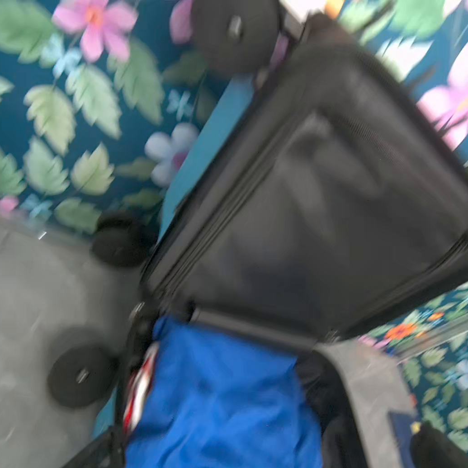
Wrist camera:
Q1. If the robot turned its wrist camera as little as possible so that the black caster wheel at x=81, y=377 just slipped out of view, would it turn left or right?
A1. right

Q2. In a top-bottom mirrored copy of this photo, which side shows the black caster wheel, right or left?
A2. left

